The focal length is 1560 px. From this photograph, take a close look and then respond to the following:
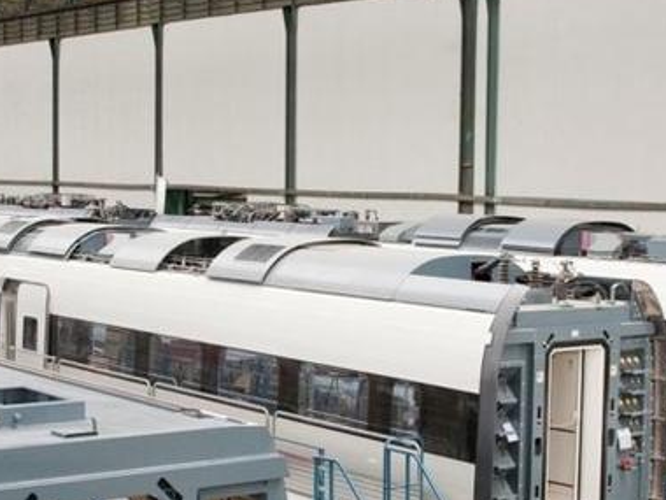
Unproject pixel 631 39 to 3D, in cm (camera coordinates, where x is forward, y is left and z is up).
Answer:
(2514, -477, 335)

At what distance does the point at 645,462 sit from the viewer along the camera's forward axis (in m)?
14.4

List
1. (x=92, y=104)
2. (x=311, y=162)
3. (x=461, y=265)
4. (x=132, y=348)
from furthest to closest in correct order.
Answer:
(x=92, y=104) > (x=311, y=162) > (x=132, y=348) > (x=461, y=265)

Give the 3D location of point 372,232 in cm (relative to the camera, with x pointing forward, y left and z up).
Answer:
(2383, -60, 26)

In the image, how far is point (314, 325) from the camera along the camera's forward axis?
50.4 ft

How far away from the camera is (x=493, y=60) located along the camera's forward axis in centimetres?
2775

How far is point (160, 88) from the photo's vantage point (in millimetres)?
36206

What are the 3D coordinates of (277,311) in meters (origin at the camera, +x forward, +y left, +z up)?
(15.86, 0.57, -0.63)

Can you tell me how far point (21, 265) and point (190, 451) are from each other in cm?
1358

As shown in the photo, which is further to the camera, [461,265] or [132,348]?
[132,348]

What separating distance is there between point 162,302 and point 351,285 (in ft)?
9.73

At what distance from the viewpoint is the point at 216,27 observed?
34214 mm

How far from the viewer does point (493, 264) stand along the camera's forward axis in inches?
603

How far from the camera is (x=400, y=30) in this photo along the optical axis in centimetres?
2955

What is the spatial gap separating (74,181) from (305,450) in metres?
24.9

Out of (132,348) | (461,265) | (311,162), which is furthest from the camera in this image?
(311,162)

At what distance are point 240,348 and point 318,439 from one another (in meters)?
1.54

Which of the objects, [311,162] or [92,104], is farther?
[92,104]

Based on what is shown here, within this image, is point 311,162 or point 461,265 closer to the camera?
point 461,265

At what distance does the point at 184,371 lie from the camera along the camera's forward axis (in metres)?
17.0

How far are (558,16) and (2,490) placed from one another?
21.3 metres

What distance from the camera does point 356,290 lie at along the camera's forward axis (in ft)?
50.3

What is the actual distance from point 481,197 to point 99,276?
10.7 meters
